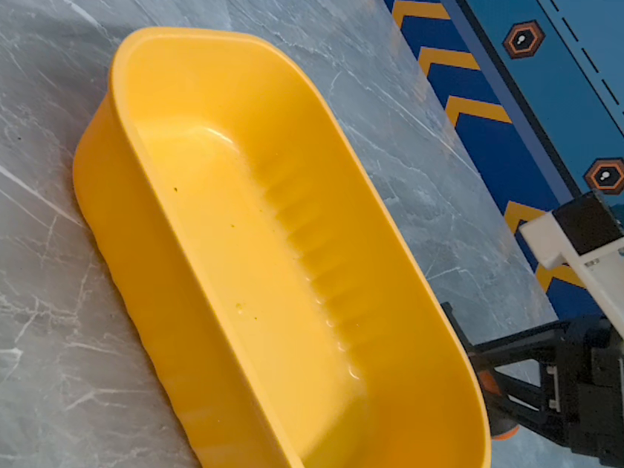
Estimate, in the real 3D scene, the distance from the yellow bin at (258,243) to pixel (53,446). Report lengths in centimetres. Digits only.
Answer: 17.3
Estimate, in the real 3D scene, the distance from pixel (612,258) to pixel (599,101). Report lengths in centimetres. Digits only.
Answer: 44.2
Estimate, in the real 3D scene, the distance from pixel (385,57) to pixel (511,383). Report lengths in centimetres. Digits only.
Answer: 40.3
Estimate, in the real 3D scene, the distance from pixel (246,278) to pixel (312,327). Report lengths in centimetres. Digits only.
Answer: 5.6
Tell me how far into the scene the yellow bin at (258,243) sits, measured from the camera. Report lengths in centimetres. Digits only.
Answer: 31.6
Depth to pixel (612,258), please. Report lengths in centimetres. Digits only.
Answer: 36.5
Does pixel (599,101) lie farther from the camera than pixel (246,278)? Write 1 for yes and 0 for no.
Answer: 1
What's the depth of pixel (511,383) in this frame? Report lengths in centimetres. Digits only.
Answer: 40.6
